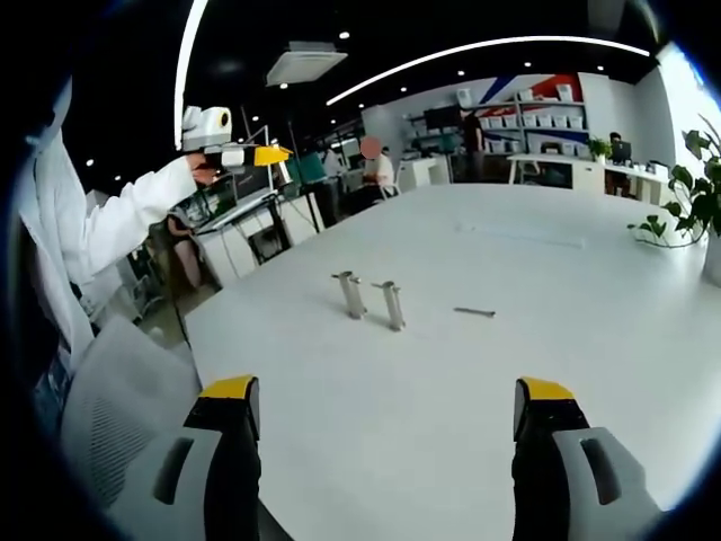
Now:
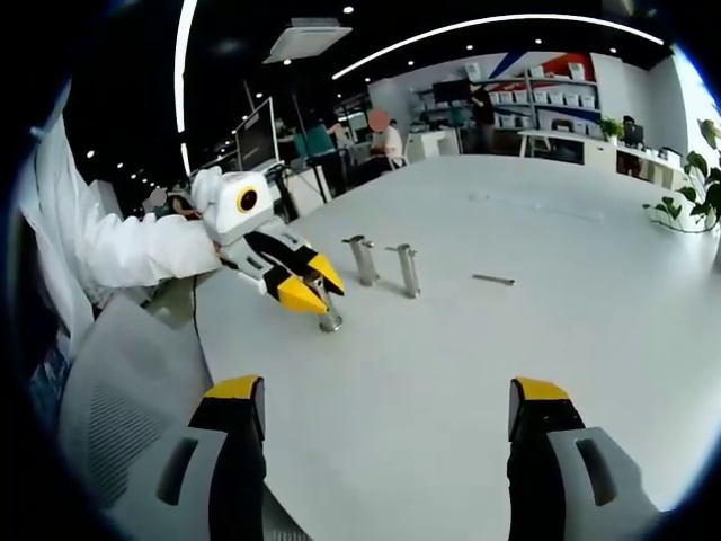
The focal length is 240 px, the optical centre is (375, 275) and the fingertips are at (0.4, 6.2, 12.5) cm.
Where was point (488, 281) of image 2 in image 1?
[469, 313]
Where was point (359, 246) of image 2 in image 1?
[348, 281]
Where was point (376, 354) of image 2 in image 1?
[364, 383]
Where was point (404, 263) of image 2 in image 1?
[389, 299]
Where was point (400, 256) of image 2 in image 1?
[385, 293]
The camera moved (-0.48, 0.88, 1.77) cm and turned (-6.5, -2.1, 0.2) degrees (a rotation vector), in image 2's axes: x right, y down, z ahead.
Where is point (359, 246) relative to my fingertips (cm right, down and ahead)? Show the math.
In image 1: (348, 281)
Lens distortion: small
Without the rotation = (348, 281) rotated by (6.5, 2.1, -0.2) degrees = (357, 254)
Disparity in y = 254 - 246 = 8 px, too small to triangulate
Depth by eye ≈ 28.0 cm
Right of the camera = (x - centre x) · depth / focal length = (359 - 375) · 28.0 / 240 = -1.9 cm
Down from the camera = (y - centre y) · depth / focal length = (246 - 275) · 28.0 / 240 = -3.4 cm
Offset = (right, down, depth) - fingertips = (-1.9, -3.4, 28.0) - (0.4, 6.2, 12.5) = (-2.3, -9.6, 15.5) cm
Between the fingers? no
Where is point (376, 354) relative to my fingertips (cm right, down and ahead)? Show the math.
In image 1: (364, 383)
Lens distortion: small
Without the rotation = (364, 383) rotated by (6.5, 2.1, -0.2) degrees = (373, 352)
Disparity in x = 373 - 376 = -3 px, too small to triangulate
Depth by eye ≈ 21.8 cm
Right of the camera ≈ 0.2 cm
Down from the camera ≈ 7.4 cm
Offset = (right, down, depth) - fingertips = (0.2, 7.4, 21.8) - (0.4, 6.2, 12.5) = (-0.2, 1.2, 9.3) cm
Between the fingers? no
